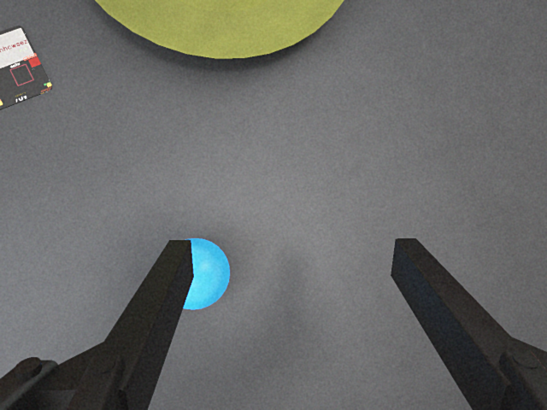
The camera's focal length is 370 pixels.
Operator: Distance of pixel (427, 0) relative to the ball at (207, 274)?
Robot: The straight-line distance between the ball at (207, 274) and pixel (427, 0) is 12.0 inches.
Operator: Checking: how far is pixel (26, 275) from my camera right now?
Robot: Pixel (26, 275) lies at roughly 9.9 inches from the camera.
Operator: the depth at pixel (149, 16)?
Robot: The camera depth at pixel (149, 16) is 10.7 inches.
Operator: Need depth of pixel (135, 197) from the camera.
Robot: The estimated depth of pixel (135, 197) from the camera is 10.6 inches.
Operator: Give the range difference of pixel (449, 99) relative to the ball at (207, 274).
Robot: Compared with the ball at (207, 274), pixel (449, 99) is farther from the lens by 3.7 inches.
